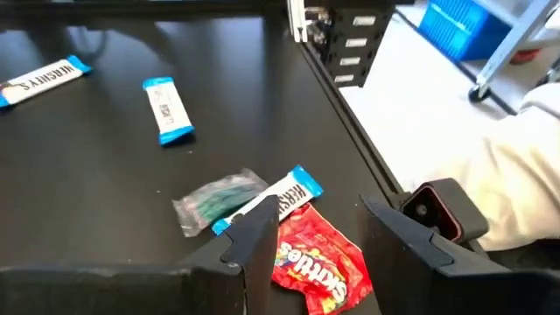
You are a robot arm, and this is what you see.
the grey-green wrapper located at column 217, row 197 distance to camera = 22.7 centimeters.
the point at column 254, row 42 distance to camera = 40.2 centimeters.
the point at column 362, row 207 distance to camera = 9.8 centimeters.
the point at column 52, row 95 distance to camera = 29.6 centimeters.
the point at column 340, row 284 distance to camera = 19.3 centimeters.
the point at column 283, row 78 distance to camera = 35.7 centimeters.
